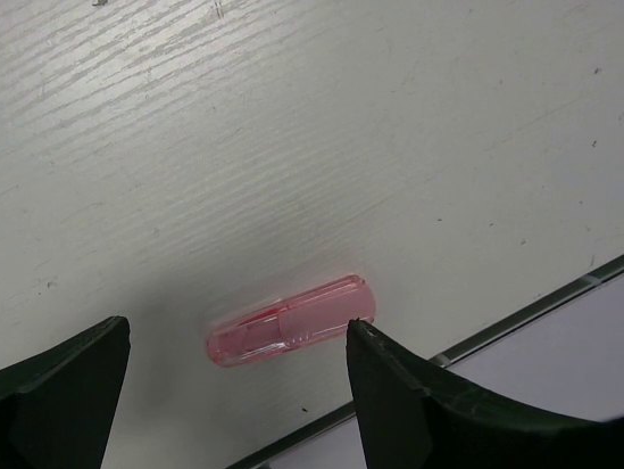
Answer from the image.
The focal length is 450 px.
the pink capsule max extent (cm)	8
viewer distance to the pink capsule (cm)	22
